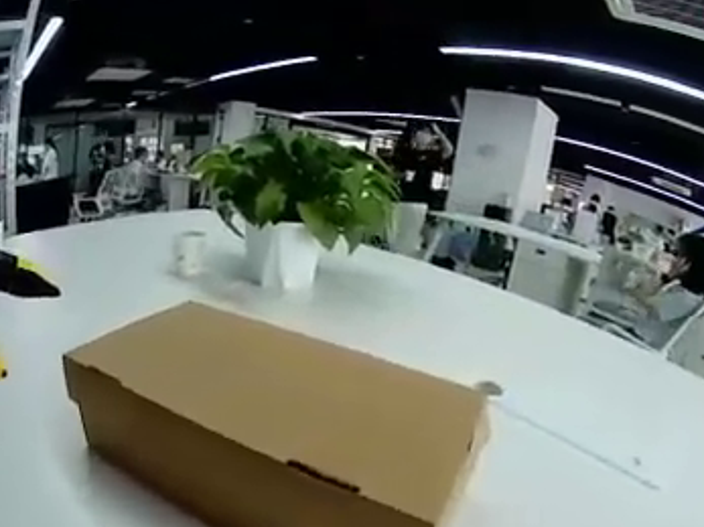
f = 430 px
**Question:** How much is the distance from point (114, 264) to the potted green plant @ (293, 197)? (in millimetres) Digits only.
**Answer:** 462

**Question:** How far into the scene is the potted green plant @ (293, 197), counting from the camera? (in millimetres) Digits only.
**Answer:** 739

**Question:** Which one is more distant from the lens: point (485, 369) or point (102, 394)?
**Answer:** point (485, 369)

